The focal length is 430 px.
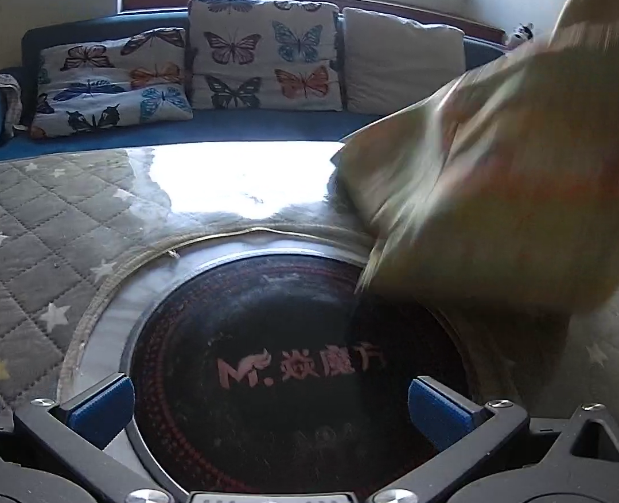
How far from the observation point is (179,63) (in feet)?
4.905

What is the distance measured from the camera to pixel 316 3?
1.516 meters

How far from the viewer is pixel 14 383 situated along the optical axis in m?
0.215

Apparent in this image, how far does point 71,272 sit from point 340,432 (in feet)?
0.787

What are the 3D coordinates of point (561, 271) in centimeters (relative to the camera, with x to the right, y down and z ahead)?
(17.9, 1.1, 26.4)

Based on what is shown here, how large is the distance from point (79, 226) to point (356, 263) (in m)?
0.254

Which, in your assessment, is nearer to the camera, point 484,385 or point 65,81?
point 484,385

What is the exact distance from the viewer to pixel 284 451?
0.220 meters

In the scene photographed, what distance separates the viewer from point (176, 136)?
130.5 centimetres

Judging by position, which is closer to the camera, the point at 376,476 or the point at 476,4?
the point at 376,476

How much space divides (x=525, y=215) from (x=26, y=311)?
36.0 centimetres

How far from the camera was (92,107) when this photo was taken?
1.292 metres

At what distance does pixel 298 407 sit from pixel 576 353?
0.239 m

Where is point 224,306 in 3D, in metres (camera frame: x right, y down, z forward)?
(-0.061, 0.040, 0.303)

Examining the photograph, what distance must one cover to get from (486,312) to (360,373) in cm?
12.7

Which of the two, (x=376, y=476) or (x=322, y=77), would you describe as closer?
(x=376, y=476)

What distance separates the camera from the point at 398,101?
169.9 centimetres

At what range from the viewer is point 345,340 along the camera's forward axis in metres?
0.291

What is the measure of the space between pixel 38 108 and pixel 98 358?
4.836ft

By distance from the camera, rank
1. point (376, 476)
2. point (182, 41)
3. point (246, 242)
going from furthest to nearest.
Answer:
point (182, 41)
point (246, 242)
point (376, 476)

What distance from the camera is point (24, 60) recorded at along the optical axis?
133.3cm

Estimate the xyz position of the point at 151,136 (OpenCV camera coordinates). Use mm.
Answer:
(-509, -383, 1294)

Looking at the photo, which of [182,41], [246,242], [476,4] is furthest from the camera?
[476,4]
